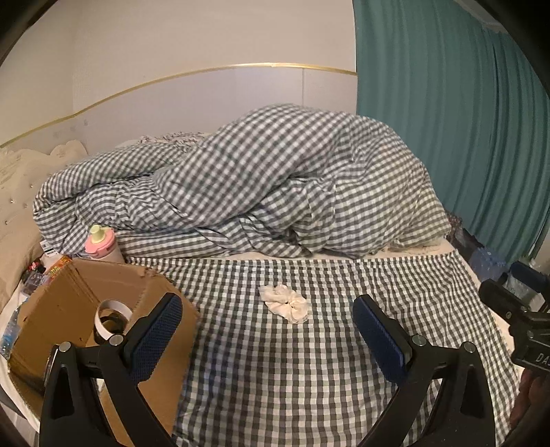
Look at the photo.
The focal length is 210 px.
Q: closer to camera: pixel (239,98) or pixel (427,334)?
A: Pixel (427,334).
Q: So how far away from us is pixel (323,200) in this picture? Roughly is fine.
A: 0.42 m.
Q: In three-dimensional space, how far apart are pixel (320,161) and pixel (373,170)? Roughly is fine.
A: 0.13 m.
Q: Give the depth of pixel (373,170) relative to the camera. Roughly is fine.
A: 0.43 m.
Q: Report the point-to-point distance between pixel (427,334) and pixel (90,217). Roughly is fine.
A: 0.87 m.
Q: I need to know: is pixel (209,314) over 0.8 m from the camera? Return a boolean.
A: False
